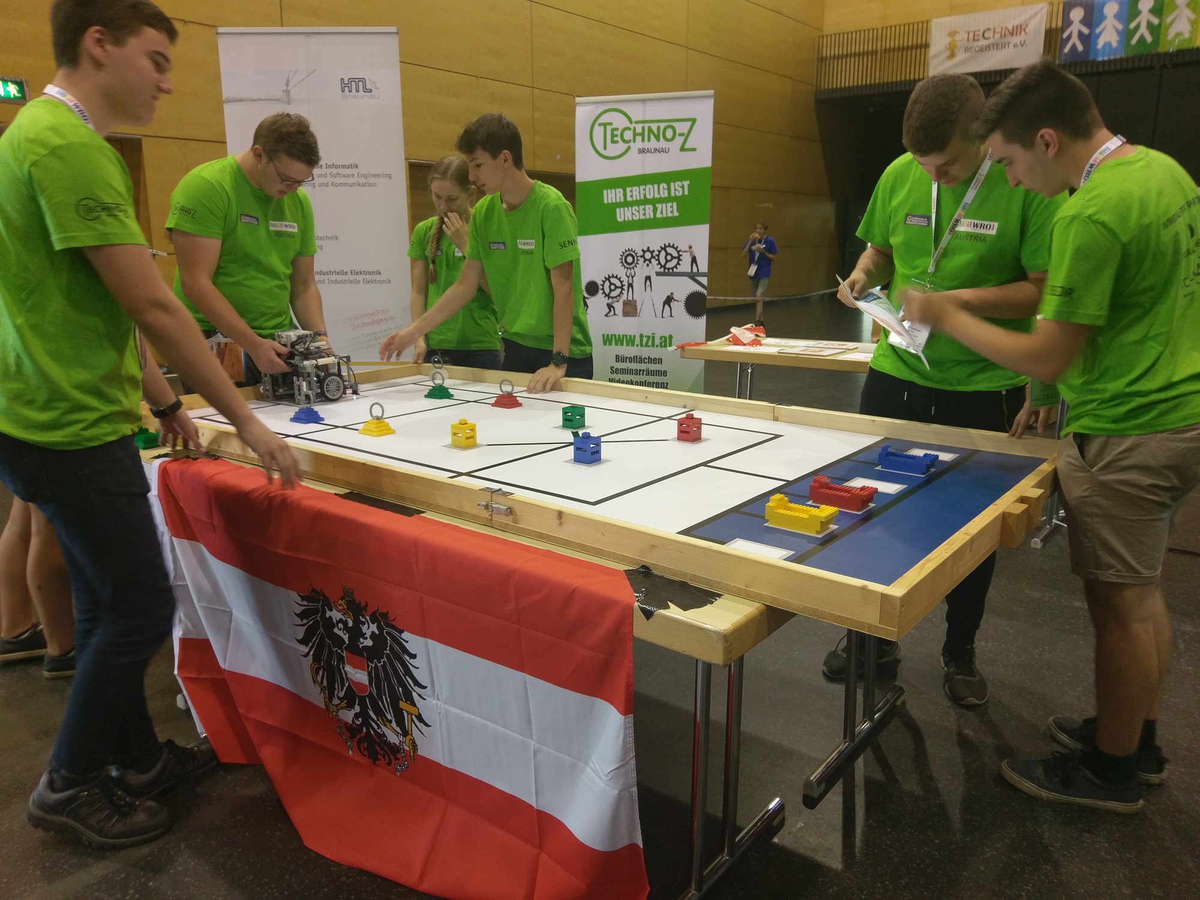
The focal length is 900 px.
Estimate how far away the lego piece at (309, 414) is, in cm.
271.8
